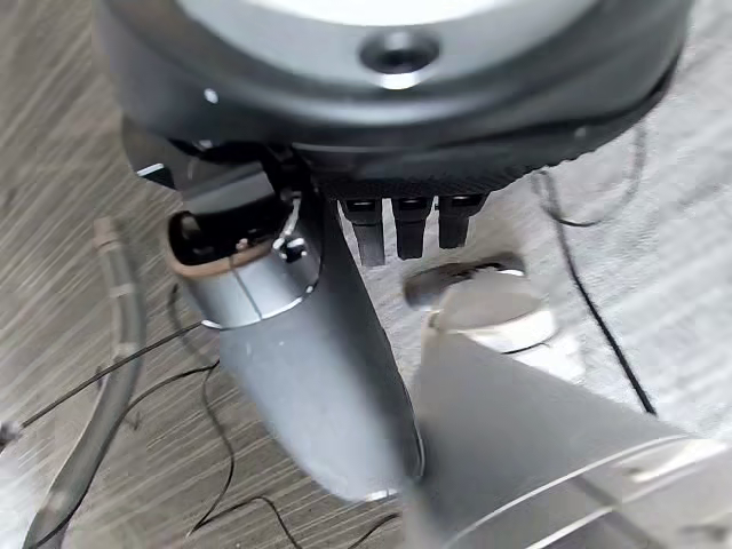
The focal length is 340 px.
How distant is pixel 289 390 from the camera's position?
7.2 cm

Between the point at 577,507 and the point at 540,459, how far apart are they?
0.02 metres

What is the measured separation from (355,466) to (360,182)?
68mm

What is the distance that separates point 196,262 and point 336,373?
0.119 feet

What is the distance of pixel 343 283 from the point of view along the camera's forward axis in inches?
2.85

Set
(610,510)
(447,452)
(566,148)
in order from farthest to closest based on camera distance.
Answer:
(447,452) → (610,510) → (566,148)

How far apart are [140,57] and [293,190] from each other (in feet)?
0.09

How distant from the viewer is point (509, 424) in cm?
13.1

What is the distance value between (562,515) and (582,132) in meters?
0.10

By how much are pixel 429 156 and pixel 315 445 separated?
0.07 meters

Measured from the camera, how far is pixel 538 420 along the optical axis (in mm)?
128

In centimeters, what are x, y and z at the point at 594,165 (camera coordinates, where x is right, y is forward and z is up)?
(32.9, 49.8, 17.6)

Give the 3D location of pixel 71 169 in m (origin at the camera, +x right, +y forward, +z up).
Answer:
(-0.524, 0.605, 0.209)

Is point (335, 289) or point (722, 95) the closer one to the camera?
point (335, 289)

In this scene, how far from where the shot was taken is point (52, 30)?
0.56 m

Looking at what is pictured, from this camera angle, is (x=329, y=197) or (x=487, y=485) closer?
(x=329, y=197)

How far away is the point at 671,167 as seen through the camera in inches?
18.91

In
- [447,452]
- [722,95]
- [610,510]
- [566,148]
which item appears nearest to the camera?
[566,148]

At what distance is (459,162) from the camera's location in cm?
6.1

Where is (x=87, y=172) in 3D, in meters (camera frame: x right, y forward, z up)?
(-0.491, 0.601, 0.202)

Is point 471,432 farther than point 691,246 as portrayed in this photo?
No

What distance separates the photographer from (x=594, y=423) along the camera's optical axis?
4.65 inches

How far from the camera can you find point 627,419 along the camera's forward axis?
11.9 cm
